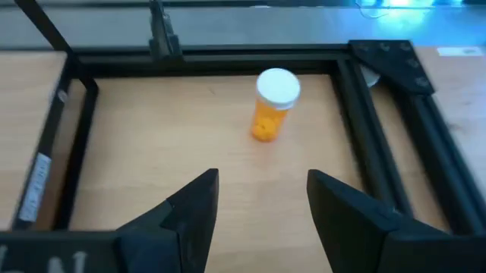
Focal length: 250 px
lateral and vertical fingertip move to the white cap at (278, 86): right: 12 mm; up: 31 mm
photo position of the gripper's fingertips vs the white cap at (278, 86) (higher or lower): lower
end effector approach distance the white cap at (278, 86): 56 mm
